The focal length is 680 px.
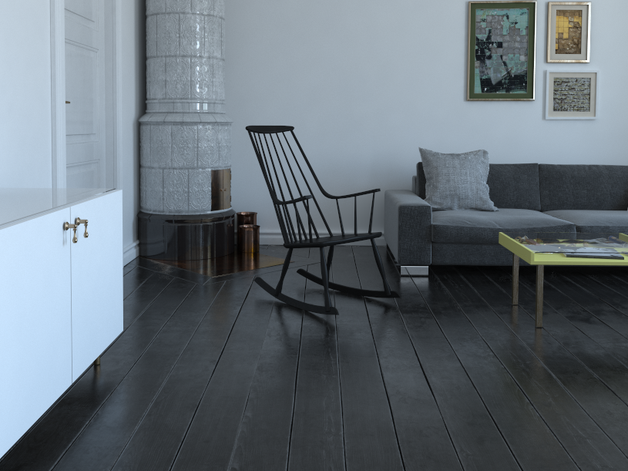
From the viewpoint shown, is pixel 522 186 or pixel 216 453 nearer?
pixel 216 453

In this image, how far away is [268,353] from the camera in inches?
122

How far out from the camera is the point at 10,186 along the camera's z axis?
10.1ft

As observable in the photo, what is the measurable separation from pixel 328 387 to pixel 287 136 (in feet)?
10.6

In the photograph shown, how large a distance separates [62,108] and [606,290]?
11.1 feet

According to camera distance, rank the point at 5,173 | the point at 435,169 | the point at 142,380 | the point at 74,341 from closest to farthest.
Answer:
the point at 74,341 < the point at 142,380 < the point at 5,173 < the point at 435,169

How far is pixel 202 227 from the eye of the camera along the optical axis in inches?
199

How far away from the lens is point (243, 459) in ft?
7.04

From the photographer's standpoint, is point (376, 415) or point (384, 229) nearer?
point (376, 415)

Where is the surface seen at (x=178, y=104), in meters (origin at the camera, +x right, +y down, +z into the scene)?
(-1.00, -0.97, 4.94)

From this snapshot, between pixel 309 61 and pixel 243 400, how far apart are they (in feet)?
11.7

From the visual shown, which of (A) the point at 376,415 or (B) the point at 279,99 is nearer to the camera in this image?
(A) the point at 376,415

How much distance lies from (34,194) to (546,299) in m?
4.99

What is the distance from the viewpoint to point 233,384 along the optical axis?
8.97 ft

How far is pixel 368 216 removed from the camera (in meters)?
5.70

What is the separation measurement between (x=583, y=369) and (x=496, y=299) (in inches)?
44.6

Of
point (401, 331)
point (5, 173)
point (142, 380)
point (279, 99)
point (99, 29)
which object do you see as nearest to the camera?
point (142, 380)

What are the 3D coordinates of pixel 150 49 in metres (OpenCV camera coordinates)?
(-1.23, -1.39, 4.98)

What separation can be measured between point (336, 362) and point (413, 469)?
916mm

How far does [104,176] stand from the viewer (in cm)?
456

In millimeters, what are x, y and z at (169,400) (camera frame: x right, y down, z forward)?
(-528, 598, 2574)

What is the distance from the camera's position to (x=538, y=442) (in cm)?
227

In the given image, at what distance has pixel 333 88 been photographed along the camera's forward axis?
18.1ft
